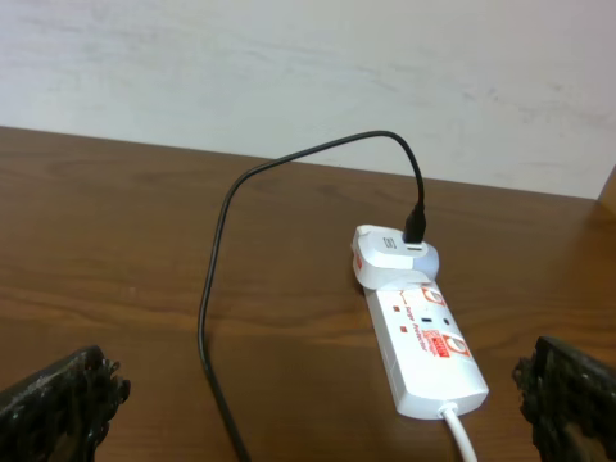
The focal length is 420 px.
Any idea how far point column 230, row 366 is from point column 45, row 143?
Options: 28.0 inches | 17.6 inches
=> 17.6 inches
What's the depth to point column 466, row 21?
Options: 37.4 inches | 20.9 inches
=> 20.9 inches
Looking at this photo, what's the depth of point column 603, row 128?
Options: 12.4 inches | 24.2 inches
=> 24.2 inches
Point column 467, row 221 — depth?
Options: 21.3 inches | 10.3 inches
=> 21.3 inches
From this vantage point, how far off is point column 308, row 46?
Options: 100.1 inches | 9.8 inches | 21.2 inches | 46.1 inches
=> 21.2 inches
